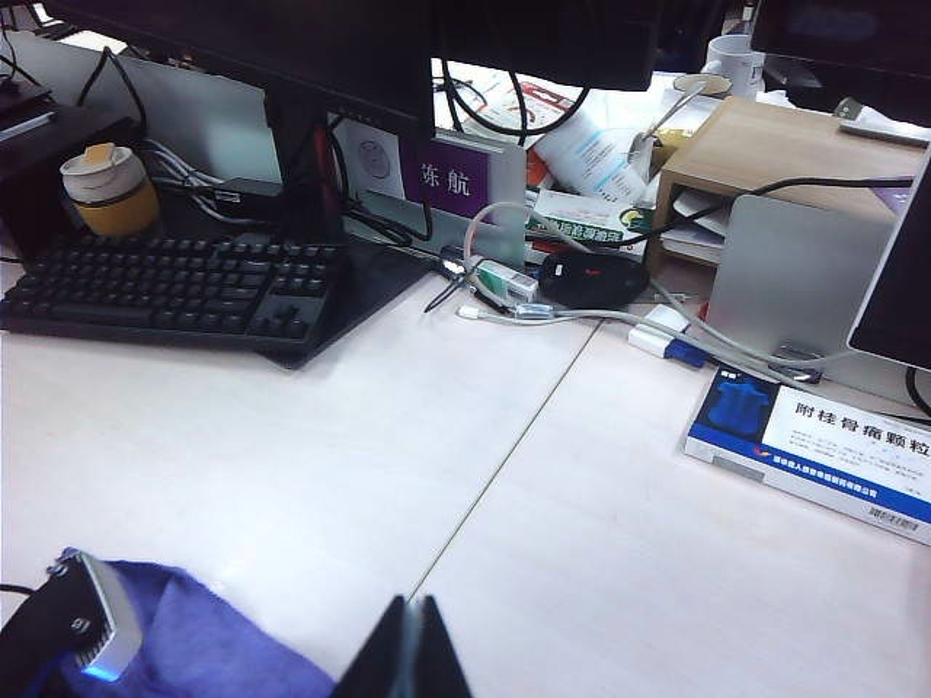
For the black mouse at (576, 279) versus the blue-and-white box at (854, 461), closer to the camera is the blue-and-white box.
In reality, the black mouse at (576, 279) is 0.06 meters wide.
